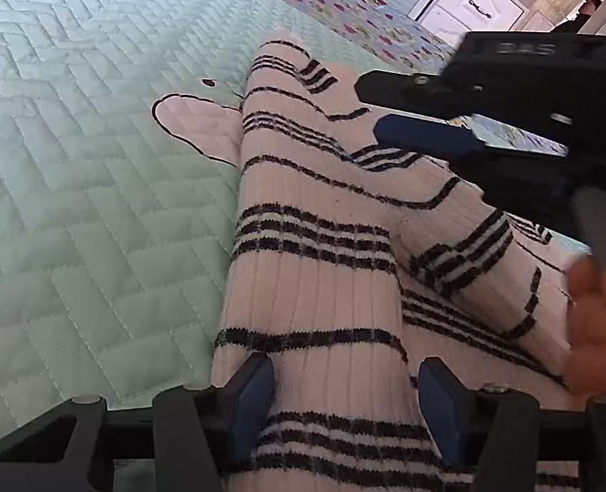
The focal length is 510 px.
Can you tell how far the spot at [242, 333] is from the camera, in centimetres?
Roughly 14.9 cm
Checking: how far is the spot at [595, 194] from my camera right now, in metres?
Roughly 0.158 m
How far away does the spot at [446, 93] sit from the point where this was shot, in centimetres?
Roughly 19.3 cm
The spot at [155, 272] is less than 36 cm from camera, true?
Yes
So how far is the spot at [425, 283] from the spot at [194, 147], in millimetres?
Roughly 130 mm
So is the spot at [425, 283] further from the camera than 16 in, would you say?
No
